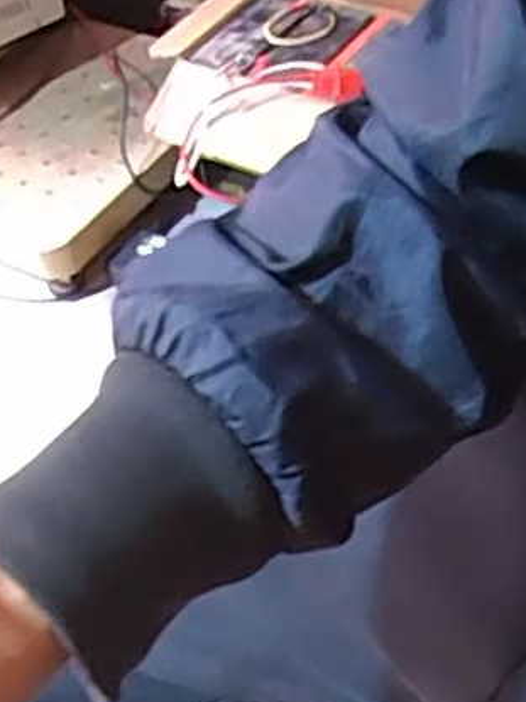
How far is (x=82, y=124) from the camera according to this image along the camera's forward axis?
126.8 cm

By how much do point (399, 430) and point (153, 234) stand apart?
94.4 centimetres

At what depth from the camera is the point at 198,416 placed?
0.29 metres

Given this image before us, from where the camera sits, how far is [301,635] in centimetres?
48.8

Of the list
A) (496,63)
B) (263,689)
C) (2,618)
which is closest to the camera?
(2,618)

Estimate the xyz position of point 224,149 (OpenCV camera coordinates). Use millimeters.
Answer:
(-42, -221, 1135)

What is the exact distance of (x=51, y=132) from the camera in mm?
1260

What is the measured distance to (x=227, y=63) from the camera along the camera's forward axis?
115.4 centimetres

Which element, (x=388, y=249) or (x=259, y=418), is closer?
(x=259, y=418)

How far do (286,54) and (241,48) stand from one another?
55 mm

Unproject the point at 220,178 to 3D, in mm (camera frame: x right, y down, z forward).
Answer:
(-51, -213, 1276)

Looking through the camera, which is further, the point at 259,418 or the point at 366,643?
the point at 366,643

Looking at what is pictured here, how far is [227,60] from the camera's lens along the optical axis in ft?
3.81

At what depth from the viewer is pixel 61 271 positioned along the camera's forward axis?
3.832ft

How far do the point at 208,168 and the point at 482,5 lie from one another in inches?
37.06

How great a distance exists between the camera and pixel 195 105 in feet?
3.63

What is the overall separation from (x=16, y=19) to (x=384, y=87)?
1.03m

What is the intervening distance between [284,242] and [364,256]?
0.03 meters

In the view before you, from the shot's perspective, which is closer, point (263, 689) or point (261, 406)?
point (261, 406)

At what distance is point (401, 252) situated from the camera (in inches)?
12.34

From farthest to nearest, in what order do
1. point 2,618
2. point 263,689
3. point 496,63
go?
point 263,689, point 496,63, point 2,618

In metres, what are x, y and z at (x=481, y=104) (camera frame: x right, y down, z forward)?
(0.065, -0.074, 0.306)

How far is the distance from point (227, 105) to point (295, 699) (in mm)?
753
